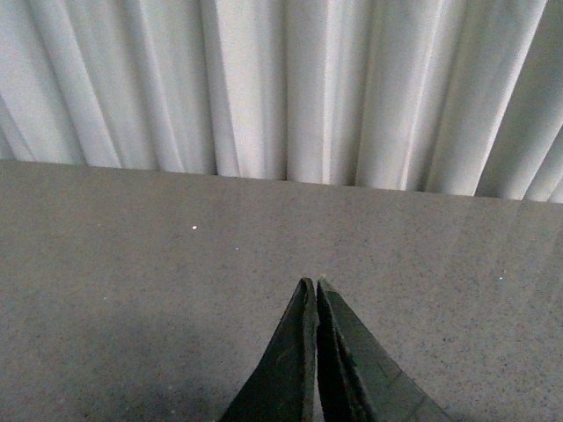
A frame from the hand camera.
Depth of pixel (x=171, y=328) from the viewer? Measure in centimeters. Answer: About 38.3 cm from the camera.
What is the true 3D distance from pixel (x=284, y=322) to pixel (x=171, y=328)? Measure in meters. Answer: I'd say 0.342 m.
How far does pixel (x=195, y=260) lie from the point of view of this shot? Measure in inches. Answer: It's roughly 19.0 in from the lens.
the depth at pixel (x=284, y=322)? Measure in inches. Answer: Roughly 3.1 in.
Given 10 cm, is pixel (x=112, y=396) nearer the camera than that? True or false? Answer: False.
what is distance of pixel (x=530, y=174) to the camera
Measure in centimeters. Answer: About 58.7 cm.
